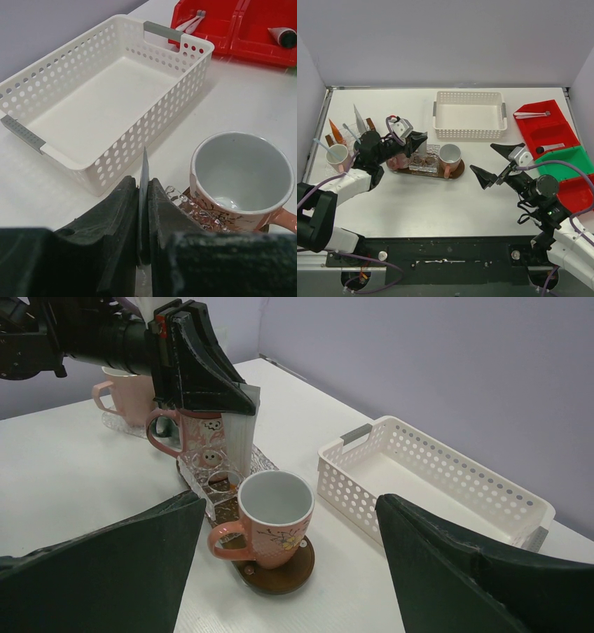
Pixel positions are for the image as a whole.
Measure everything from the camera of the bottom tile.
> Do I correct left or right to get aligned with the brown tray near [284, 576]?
My answer: left.
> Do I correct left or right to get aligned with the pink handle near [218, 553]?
My answer: left.
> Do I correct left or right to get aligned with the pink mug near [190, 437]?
My answer: left.
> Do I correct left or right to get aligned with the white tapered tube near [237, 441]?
My answer: left.
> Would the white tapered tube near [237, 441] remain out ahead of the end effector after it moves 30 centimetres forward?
No
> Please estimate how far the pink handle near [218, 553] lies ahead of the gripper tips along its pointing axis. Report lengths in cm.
Looks like 5.0 centimetres.
